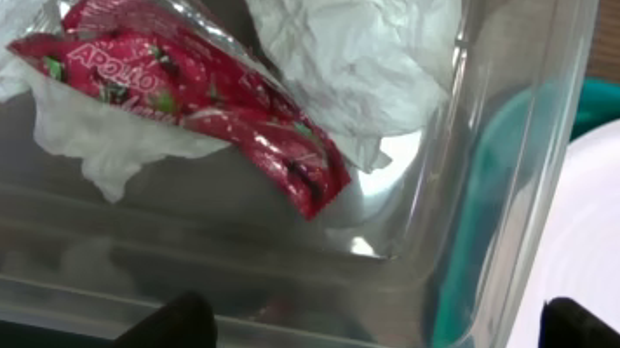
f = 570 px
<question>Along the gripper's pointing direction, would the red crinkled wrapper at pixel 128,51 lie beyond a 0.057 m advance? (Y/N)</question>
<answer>Y</answer>
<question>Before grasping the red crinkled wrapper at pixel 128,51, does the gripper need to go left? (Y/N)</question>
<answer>Y</answer>
